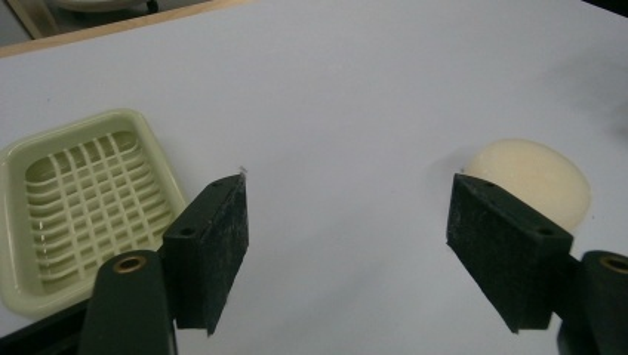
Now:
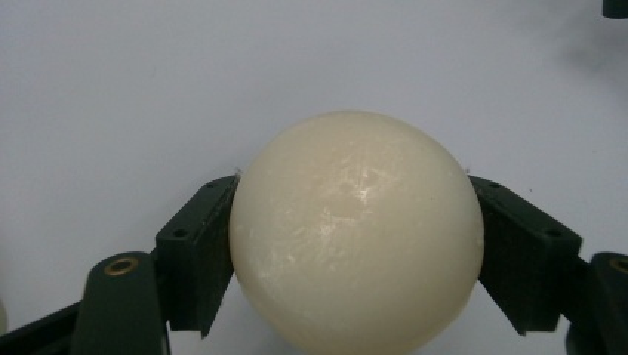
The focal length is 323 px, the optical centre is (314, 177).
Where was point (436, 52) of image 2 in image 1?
[511, 116]
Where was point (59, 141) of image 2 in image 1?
[237, 134]
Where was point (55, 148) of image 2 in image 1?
[234, 138]
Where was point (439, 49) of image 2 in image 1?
[513, 115]
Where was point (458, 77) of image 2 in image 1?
[529, 135]
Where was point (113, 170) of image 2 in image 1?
[277, 158]
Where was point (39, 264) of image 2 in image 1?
hidden
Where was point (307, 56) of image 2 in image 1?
[414, 106]
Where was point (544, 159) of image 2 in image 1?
[602, 198]
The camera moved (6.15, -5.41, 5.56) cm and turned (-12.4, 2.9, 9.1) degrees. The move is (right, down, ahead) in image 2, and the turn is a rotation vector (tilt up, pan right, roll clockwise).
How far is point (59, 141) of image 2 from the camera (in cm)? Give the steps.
In image 1: (237, 134)
Lens distortion: small
Without the rotation = (237, 134) rotated by (12.4, -2.9, -9.1) degrees = (203, 74)
Disparity in x = 203 - 59 = 144 px
Pixels from centre = 203 - 314 = -111 px
Depth = (focal length * move right - pixels from centre * move ahead) / disparity = (323 * 6.15 - (-111) * 5.56) / 144 = (1986.45 - (-617.16)) / 144 = 2603.61 / 144 = 18.1 cm
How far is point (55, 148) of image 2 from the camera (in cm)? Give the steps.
In image 1: (234, 138)
Lens distortion: small
Without the rotation = (234, 138) rotated by (12.4, -2.9, -9.1) degrees = (201, 79)
Disparity in x = 201 - 55 = 146 px
Pixels from centre = 201 - 314 = -113 px
Depth = (focal length * move right - pixels from centre * move ahead) / disparity = (323 * 6.15 - (-113) * 5.56) / 146 = (1986.45 - (-628.28)) / 146 = 2614.73 / 146 = 17.9 cm
